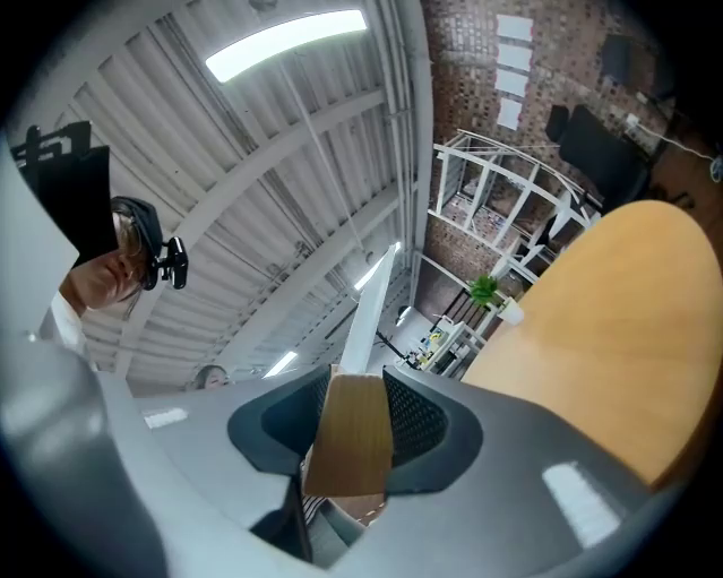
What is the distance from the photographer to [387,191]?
108.26 inches

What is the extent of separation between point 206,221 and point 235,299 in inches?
55.02

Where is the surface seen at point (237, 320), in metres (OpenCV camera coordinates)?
(-2.000, 0.516, 2.373)

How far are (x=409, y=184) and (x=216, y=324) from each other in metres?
3.799

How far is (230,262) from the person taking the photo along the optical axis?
179.1 centimetres

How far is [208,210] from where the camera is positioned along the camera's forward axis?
104.9 centimetres

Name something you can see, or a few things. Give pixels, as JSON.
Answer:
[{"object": "card", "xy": [369, 303]}, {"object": "wooden block", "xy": [352, 436]}]

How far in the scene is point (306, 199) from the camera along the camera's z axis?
78.27 inches

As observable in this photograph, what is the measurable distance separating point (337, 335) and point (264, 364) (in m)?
2.145

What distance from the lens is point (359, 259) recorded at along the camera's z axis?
372.9 cm

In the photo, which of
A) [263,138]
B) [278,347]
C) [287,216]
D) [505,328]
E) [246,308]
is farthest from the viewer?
[278,347]

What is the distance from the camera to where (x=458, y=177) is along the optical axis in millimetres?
1973

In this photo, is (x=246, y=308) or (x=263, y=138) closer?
(x=263, y=138)

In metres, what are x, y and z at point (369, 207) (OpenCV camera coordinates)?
(0.133, -1.366, 2.691)

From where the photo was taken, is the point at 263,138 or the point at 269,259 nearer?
the point at 263,138

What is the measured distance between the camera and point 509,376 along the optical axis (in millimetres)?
427

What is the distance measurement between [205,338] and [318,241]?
2.408 m

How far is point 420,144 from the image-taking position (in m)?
2.032
